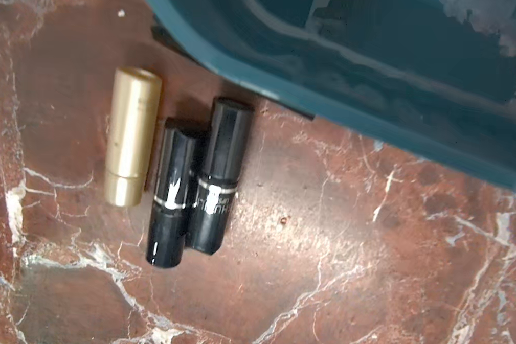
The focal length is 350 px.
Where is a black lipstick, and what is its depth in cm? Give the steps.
Location: (220, 169)
Opposite edges: (202, 251), (235, 101)
Apparent size = √((235 − 202)² + (251 − 101)²) = 154 px
Physical size ≈ 7.4 cm
Distance = focal length × physical size / apparent size = 350 × 7.4 / 154 = 16.8 cm
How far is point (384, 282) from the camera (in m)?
0.196
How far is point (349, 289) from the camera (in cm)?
20.0
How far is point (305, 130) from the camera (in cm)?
17.1
